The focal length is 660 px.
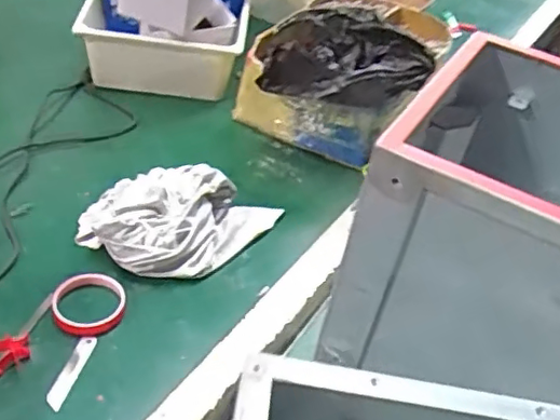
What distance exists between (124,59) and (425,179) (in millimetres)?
702

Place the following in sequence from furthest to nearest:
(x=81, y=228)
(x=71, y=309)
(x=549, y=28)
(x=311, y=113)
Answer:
(x=549, y=28) → (x=311, y=113) → (x=81, y=228) → (x=71, y=309)

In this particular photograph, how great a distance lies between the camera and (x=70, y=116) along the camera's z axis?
103.3 cm

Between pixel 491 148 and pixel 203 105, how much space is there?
1.762 ft

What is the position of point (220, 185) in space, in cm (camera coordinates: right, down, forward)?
(-8.2, -3.4, 90.8)

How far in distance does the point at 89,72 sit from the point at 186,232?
0.480m

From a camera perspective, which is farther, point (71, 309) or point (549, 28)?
point (549, 28)

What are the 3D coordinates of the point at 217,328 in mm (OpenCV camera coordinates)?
(-75, 142, 782)

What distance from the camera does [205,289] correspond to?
2.730 ft

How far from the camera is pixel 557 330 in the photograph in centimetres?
58.8

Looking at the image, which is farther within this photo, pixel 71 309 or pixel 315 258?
pixel 315 258

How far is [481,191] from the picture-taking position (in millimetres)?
546

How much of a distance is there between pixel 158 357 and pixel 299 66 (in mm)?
466

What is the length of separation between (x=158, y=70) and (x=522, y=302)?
756 mm

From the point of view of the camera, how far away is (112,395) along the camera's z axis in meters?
0.692

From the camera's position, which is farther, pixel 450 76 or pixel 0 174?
pixel 0 174

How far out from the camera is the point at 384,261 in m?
0.645

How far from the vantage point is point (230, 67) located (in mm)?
1125

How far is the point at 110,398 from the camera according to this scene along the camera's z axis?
27.10 inches

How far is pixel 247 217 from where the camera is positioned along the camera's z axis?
0.942 m

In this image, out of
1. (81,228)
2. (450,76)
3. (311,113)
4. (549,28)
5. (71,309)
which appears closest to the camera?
(450,76)

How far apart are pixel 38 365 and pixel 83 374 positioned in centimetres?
5.0

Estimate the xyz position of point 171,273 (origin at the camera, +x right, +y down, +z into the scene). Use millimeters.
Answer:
(-138, 81, 827)
